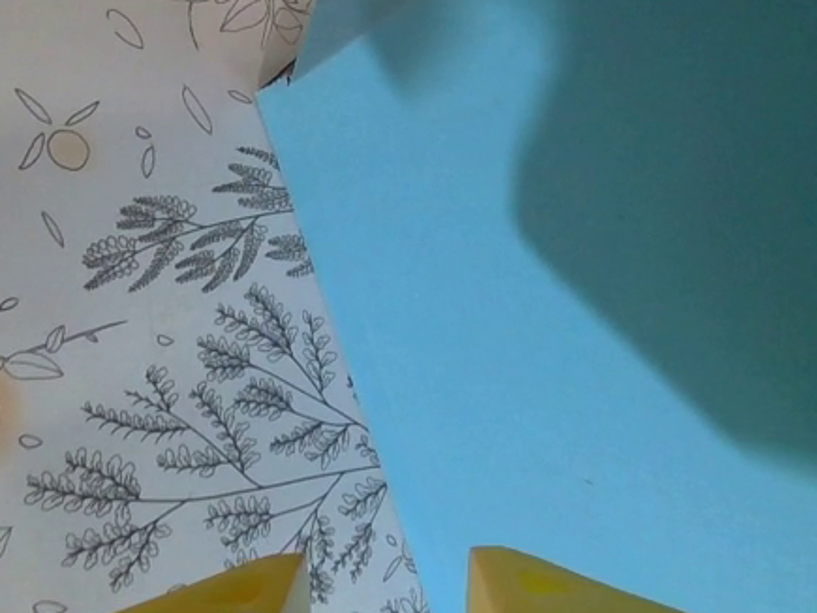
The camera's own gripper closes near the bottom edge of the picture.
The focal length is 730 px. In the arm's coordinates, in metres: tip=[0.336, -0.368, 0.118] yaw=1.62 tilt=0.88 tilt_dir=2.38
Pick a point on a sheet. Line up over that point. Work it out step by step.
Sheet: pixel (62, 397)
Where the gripper would land: (107, 504)
Error right in the image: about -0.011 m
Error up in the image: about 0.025 m
Image right, in the arm's axes = (cos(yaw), sin(yaw)) = (cos(1.62), sin(1.62)) = (-0.049, 0.999)
Image up, in the arm's axes = (-sin(yaw), cos(yaw)) = (-0.999, -0.049)
Move = error right * image right + error up * image up = -0.011 * (-0.049, 0.999) + 0.025 * (-0.999, -0.049) = (-0.024, -0.012) m
Target = tip + move = (0.336, -0.368) + (-0.024, -0.012) = (0.312, -0.380) m
Length of the move = sqrt((-0.024)^2 + (-0.012)^2) = 0.027 m
Lined up before the move (within 0.02 m)? 0.027 >= 0.02, so no
